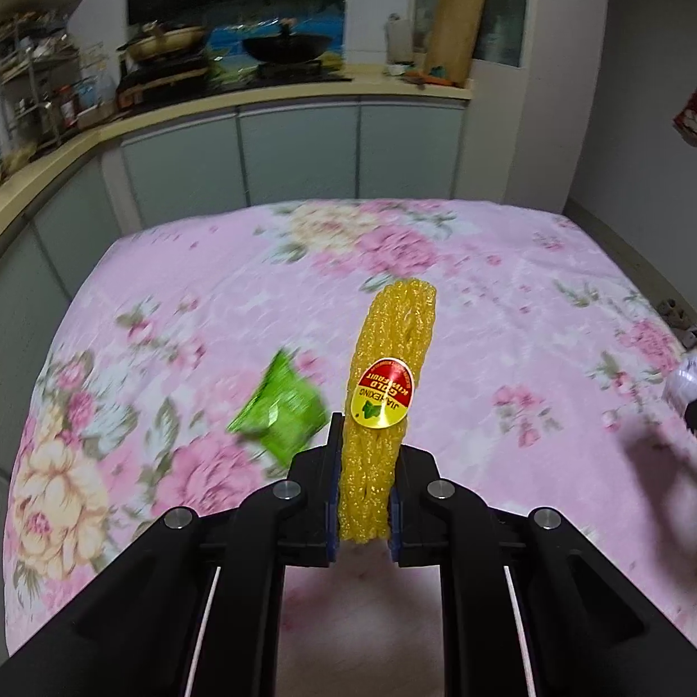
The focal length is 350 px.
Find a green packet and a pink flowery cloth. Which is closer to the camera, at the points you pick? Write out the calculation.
Green packet: at (285, 411), depth ~ 19.1 cm
Pink flowery cloth: at (538, 403), depth ~ 22.4 cm
Compare the depths: 19.1 < 22.4
Closer to the camera: green packet
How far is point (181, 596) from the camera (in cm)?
4.5
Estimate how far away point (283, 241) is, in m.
0.332
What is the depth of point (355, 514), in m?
0.080
